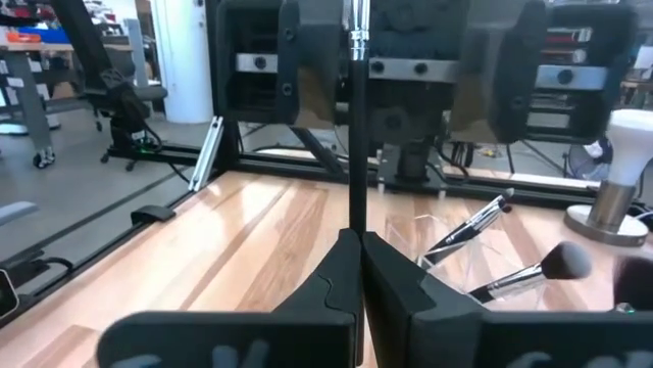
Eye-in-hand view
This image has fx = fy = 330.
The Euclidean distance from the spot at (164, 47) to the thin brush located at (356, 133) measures 427.9 centimetres.
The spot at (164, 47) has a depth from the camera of 366.6 centimetres.
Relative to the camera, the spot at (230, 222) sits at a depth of 47.3 centimetres.
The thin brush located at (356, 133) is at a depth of 10.5 centimetres.
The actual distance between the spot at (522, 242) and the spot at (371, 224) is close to 20.9 centimetres.
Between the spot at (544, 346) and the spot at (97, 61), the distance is 78.2 centimetres.
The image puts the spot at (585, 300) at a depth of 35.3 centimetres.
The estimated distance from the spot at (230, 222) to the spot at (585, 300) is 43.9 centimetres.
